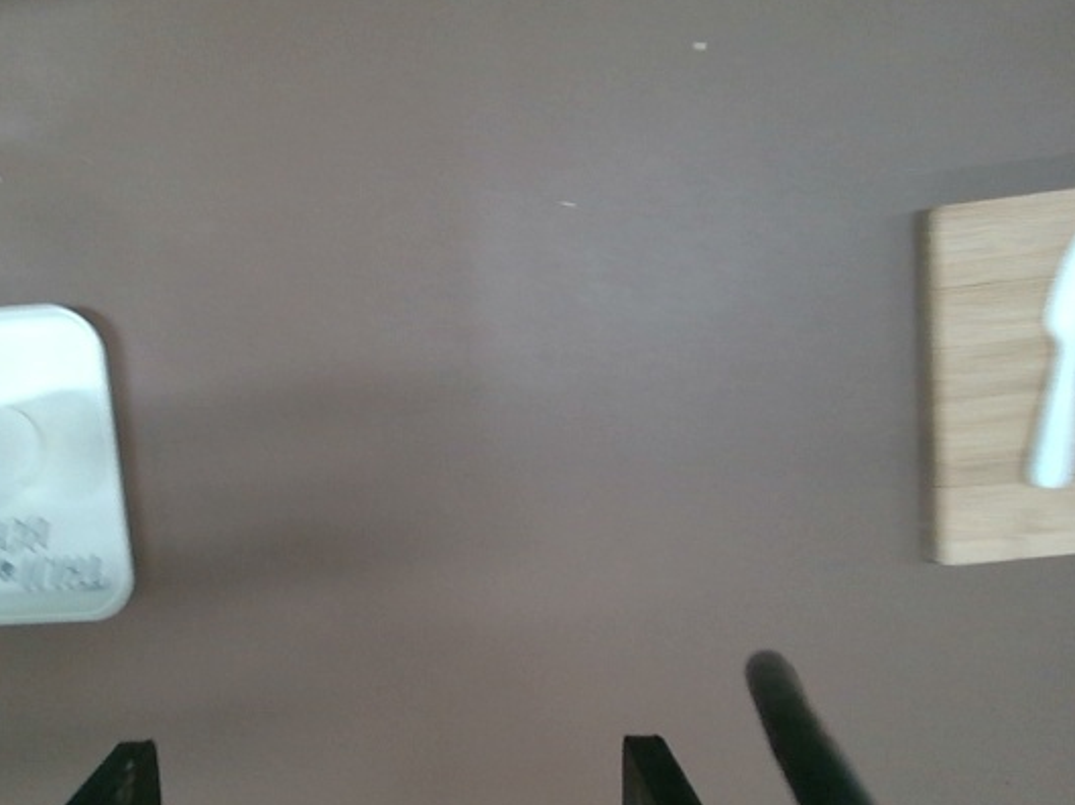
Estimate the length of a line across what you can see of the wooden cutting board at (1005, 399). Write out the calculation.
Physical span ~ 23.7 cm
Edges: (1005, 198), (1005, 560)
Span in the image = 560 - 198 = 362 px
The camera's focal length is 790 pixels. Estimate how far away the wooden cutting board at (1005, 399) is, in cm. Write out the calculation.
Depth = focal length * physical span / span in the image = 790 * 23.7 / 362 = 51.7 cm
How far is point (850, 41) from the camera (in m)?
0.491
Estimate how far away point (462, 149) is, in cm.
51.0
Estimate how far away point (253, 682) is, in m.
0.575
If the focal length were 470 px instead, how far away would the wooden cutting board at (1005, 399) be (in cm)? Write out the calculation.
Depth = focal length * physical span / span in the image = 470 * 23.7 / 362 = 30.8 cm
